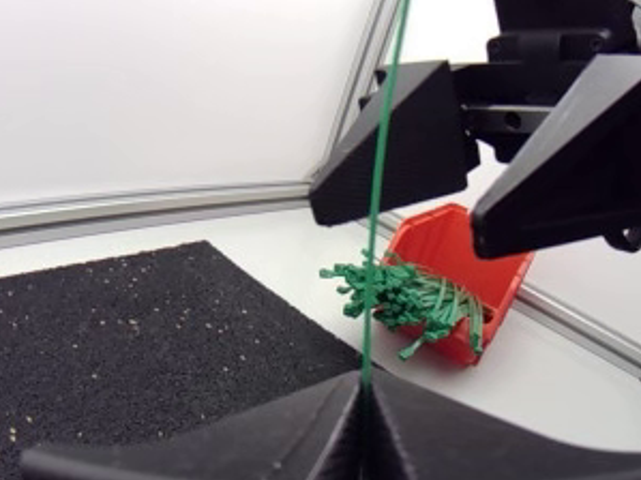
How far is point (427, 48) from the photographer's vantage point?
0.79 m

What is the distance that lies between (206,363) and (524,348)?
16.80 inches

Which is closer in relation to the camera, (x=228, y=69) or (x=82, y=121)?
(x=82, y=121)

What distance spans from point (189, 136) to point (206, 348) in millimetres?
366

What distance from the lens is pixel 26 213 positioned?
481mm

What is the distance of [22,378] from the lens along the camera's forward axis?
0.30m

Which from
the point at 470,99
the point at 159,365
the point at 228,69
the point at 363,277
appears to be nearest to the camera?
the point at 470,99

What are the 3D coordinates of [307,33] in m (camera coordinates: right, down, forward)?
(-0.026, -0.336, 0.742)

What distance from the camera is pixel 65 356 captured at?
0.34 m

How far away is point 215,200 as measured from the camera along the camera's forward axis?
27.71 inches

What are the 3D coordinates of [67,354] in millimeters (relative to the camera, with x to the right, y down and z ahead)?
(-203, 89, 343)

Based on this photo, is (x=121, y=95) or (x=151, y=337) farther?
(x=121, y=95)

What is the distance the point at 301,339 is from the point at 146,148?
347 millimetres

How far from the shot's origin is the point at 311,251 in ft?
2.30

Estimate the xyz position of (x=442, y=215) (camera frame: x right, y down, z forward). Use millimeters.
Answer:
(164, -34, 641)

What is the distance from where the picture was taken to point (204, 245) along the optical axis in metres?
0.59

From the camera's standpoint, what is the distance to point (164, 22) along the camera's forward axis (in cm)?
55.2

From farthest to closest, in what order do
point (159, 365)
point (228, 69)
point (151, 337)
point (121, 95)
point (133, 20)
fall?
point (228, 69) → point (121, 95) → point (133, 20) → point (151, 337) → point (159, 365)

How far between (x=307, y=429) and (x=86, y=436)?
0.933 feet

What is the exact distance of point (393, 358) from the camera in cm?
48.8

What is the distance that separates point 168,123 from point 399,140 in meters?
0.55

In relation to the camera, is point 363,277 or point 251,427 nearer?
point 251,427

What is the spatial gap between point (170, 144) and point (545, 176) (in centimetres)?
61.7
